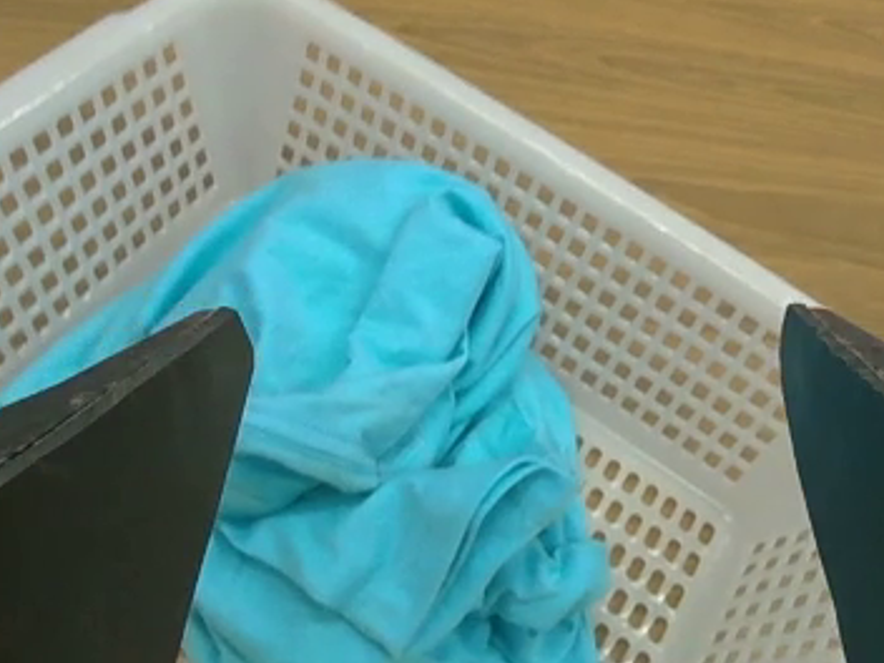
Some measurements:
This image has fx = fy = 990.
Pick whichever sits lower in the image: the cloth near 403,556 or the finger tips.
the cloth near 403,556
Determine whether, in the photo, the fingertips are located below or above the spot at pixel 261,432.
above
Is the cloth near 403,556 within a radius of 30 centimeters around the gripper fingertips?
yes
